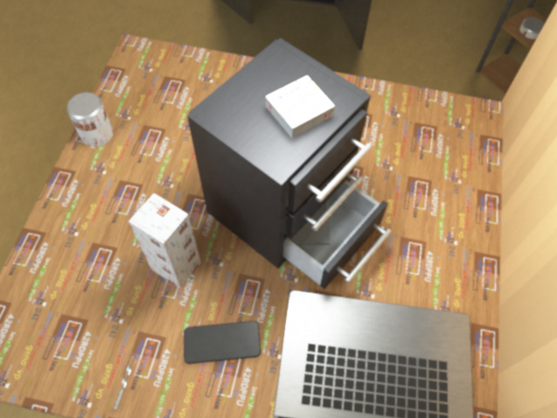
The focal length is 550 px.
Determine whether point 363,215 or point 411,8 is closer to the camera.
point 363,215
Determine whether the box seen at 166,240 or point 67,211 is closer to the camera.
the box seen at 166,240
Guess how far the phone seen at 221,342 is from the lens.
1.058 m
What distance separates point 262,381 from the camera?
1.032 m
